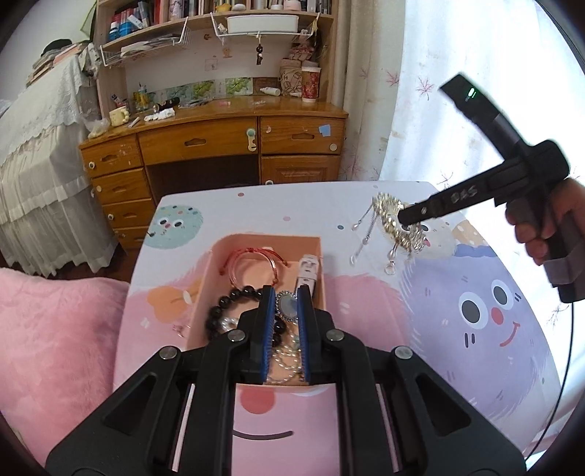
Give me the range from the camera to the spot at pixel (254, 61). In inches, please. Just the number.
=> 39.3
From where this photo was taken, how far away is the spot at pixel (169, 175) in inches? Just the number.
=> 33.8
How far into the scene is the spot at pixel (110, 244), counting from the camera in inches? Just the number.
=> 40.2
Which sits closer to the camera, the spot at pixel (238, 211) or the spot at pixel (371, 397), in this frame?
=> spot at pixel (371, 397)
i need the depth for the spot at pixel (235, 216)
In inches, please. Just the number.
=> 14.9
